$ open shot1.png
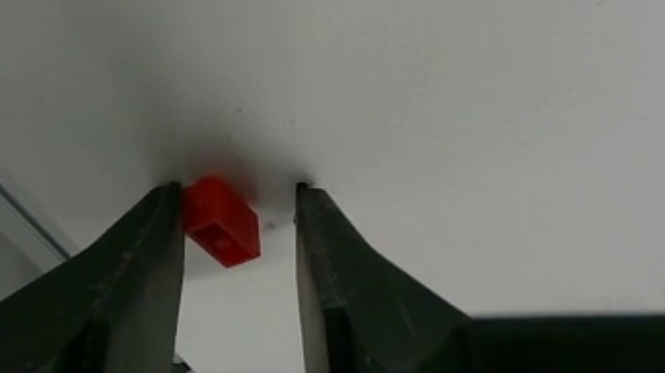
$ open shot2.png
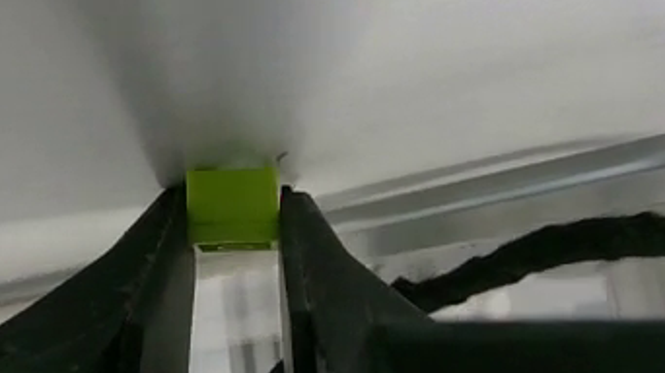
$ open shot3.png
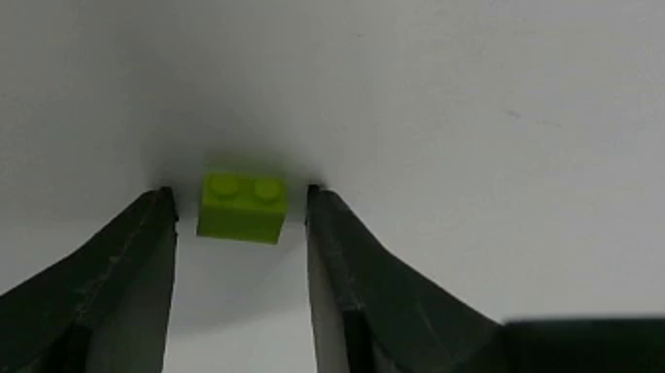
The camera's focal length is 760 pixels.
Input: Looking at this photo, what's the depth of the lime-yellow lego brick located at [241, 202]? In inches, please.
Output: 5.6 in
